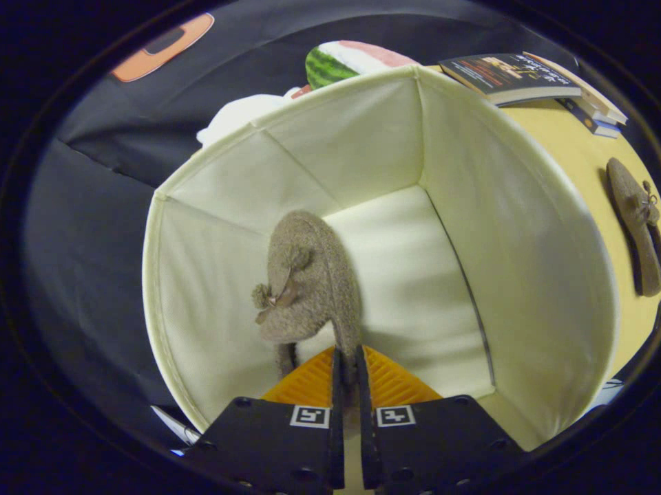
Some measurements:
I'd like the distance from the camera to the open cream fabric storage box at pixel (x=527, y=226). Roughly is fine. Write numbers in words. six centimetres
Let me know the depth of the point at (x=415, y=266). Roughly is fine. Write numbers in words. nineteen centimetres
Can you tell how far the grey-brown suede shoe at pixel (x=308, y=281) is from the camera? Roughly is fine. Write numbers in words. seventeen centimetres
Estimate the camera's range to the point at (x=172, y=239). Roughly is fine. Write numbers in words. thirteen centimetres
